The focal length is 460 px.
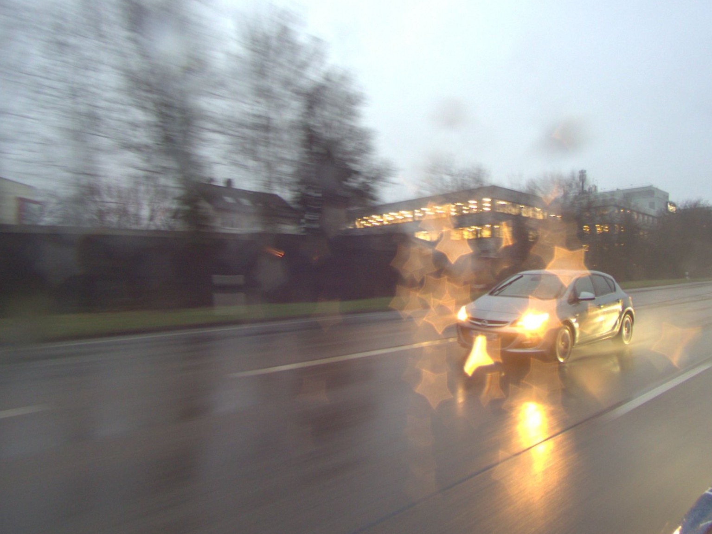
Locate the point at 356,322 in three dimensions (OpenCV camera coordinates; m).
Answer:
(0.00, 1.38, 11.95)

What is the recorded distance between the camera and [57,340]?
8850 millimetres

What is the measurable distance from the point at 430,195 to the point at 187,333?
22.7 m

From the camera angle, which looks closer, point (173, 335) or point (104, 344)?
point (104, 344)

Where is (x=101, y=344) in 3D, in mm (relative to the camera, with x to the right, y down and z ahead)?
(-4729, 1387, 8497)

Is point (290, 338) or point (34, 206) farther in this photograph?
point (34, 206)

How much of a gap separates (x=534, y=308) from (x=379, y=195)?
16120mm

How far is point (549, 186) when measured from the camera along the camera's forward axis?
4750 centimetres

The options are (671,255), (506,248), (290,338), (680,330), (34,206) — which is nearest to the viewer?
(290,338)

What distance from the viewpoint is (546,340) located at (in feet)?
23.4

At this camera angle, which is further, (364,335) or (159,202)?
(159,202)

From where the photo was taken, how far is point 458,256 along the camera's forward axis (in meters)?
28.7

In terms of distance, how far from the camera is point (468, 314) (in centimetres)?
756

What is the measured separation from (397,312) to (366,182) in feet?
32.4

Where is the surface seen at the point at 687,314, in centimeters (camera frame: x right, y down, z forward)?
(1048, 144, 1471)

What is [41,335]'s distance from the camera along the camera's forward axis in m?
9.06

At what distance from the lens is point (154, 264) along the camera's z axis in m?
14.4

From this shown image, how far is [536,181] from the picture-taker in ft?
155

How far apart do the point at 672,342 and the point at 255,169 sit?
46.8ft

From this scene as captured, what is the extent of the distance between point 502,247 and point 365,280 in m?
20.4

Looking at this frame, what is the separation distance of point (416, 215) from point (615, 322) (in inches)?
840

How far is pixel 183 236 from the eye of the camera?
15956mm

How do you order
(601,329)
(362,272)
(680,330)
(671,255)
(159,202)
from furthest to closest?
(671,255)
(362,272)
(159,202)
(680,330)
(601,329)
